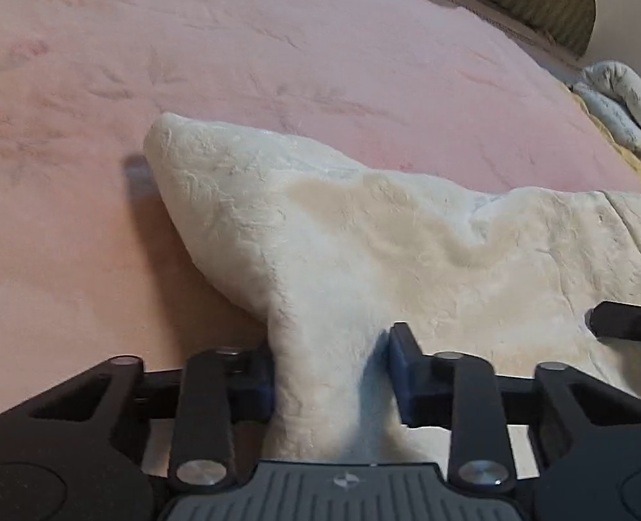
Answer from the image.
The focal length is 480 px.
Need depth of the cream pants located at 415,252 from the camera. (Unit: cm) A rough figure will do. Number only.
18

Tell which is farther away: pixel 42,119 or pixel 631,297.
pixel 631,297

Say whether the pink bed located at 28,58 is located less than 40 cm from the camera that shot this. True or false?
true

